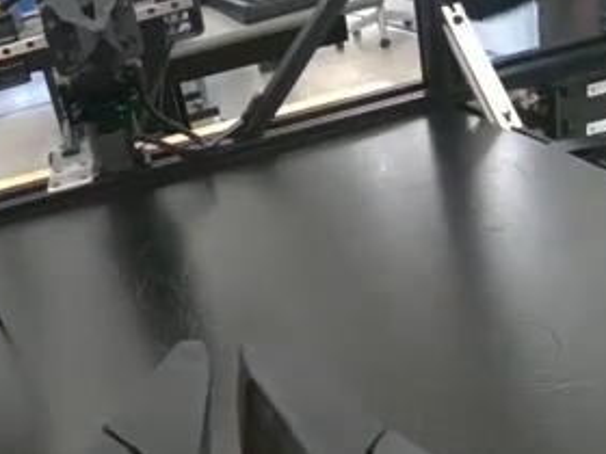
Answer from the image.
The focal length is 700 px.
When pixel (345, 156) and pixel (317, 241) are compared by distance to the camera, the closer is pixel (317, 241).
Along the camera's viewing axis, pixel (410, 288) is 466 mm out.
Measured from the camera, pixel (444, 301) is 447 mm away.
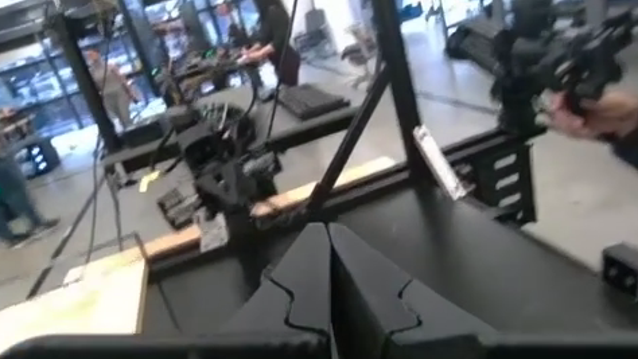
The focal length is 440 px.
When pixel (55, 226) and pixel (552, 172) are compared by distance to the camera, the closer is pixel (552, 172).
Along the camera's viewing axis, pixel (327, 12) is 4518 mm out.
Measured from the camera, pixel (556, 203) is 2392 mm away.
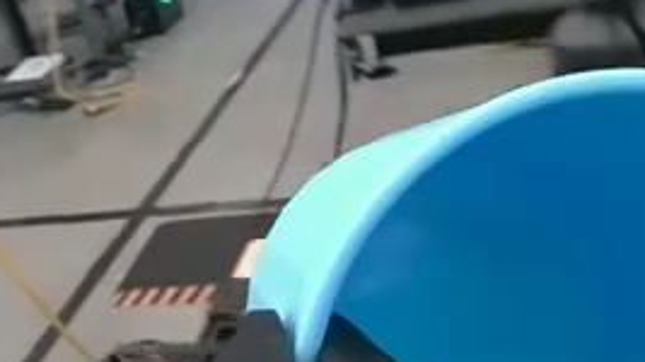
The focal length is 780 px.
When pixel (117, 327) and pixel (641, 261) are compared by distance to the camera, the closer is pixel (641, 261).
Along the camera's viewing axis, pixel (298, 153) is 2970 mm out.
Measured from the camera, pixel (117, 167) is 3206 mm away.
